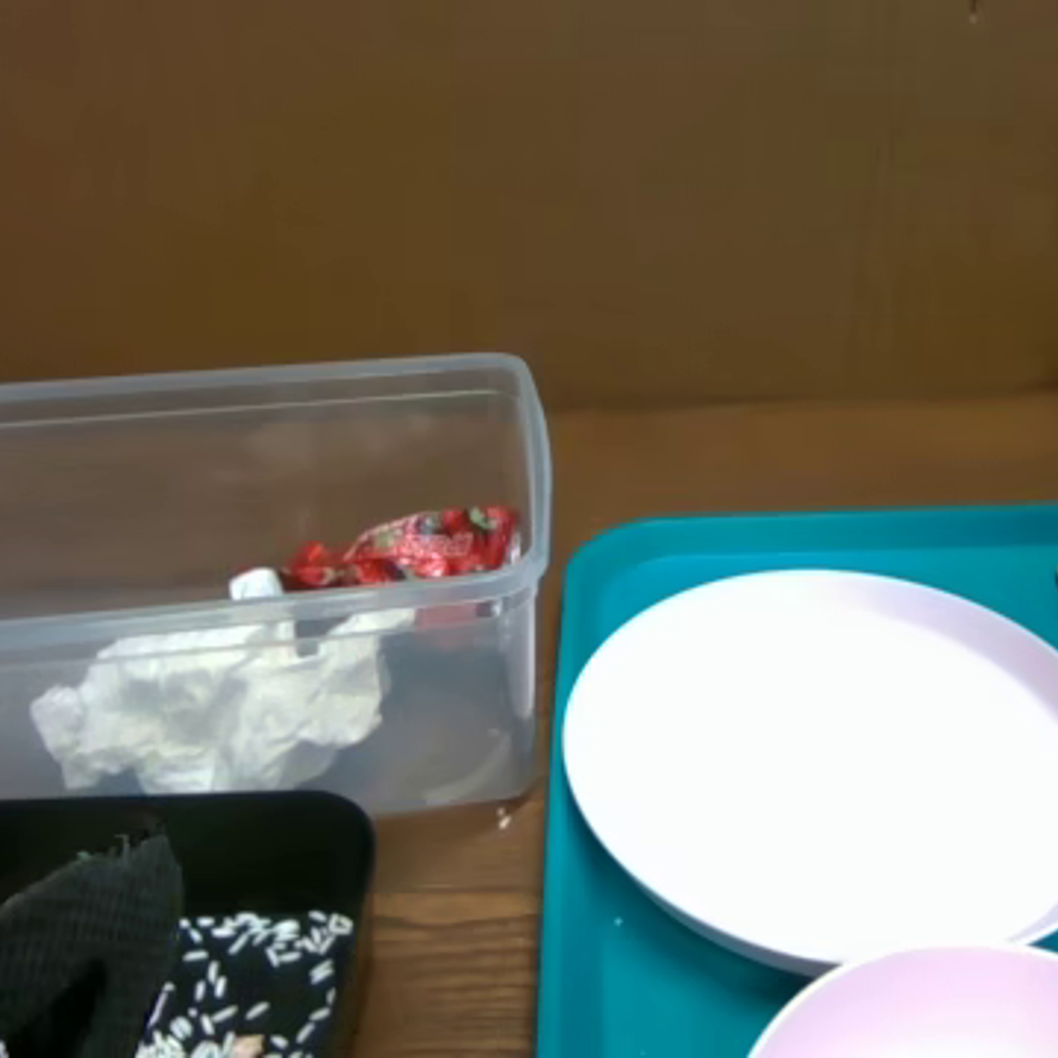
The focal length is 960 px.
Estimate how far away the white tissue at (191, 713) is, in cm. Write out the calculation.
True size ~ 9.7 cm
Edge pixels: (39, 729), (381, 695)
Apparent size = sqrt((381 - 39)**2 + (729 - 695)**2) = 344 px
Distance from the camera = focal length * true size / apparent size = 960 * 9.7 / 344 = 27.1 cm
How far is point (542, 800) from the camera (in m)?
0.329
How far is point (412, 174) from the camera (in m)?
0.545
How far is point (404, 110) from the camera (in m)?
0.527
